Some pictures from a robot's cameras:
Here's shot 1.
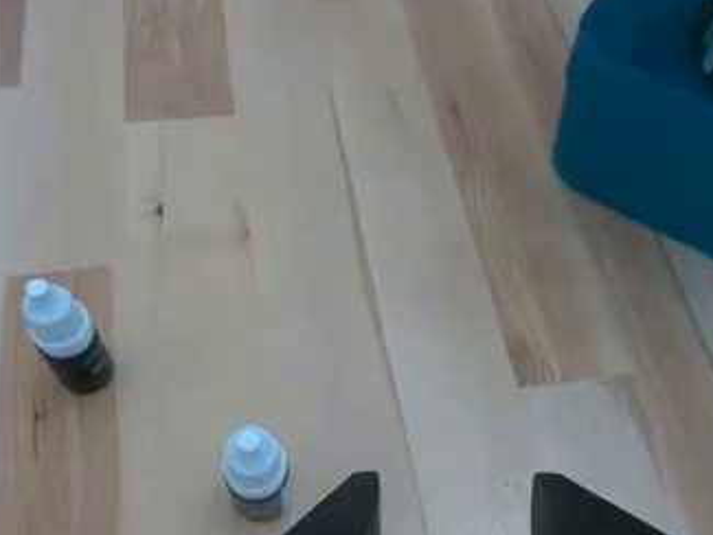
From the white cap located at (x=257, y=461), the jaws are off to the right as seen in the photo.
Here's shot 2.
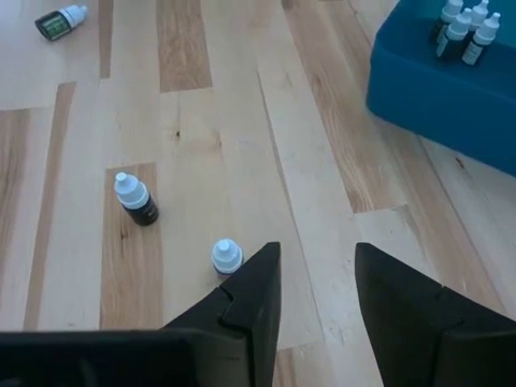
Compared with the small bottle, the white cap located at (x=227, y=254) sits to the right in the photo.
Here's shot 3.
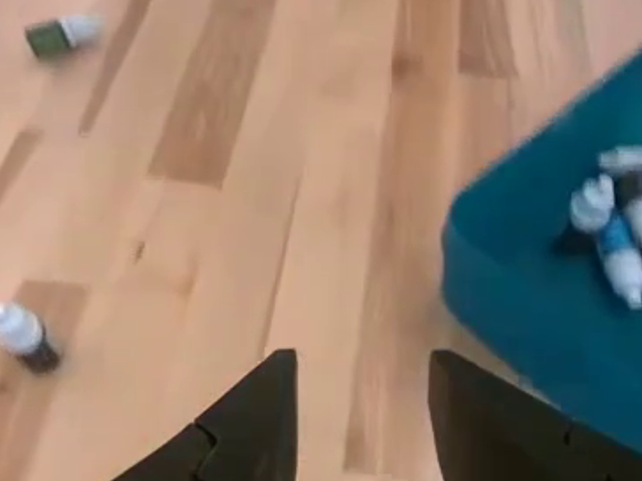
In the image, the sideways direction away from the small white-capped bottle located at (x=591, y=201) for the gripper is left.
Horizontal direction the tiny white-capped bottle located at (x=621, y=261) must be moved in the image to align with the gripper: left.
